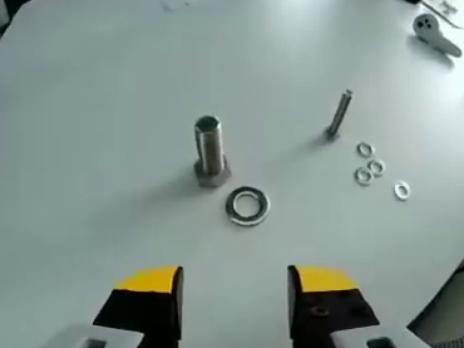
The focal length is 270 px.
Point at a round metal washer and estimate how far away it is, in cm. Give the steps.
Pixel: (245, 191)
Edges: (226, 206), (268, 206)
Size in pixels = 268 − 226 = 42 px
Actual size ≈ 3.6 cm
Depth = focal length × actual size ÷ size in pixels = 270 × 3.6 ÷ 42 = 23.1 cm
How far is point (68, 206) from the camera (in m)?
0.213
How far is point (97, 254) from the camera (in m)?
0.189
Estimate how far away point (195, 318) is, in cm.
16.4
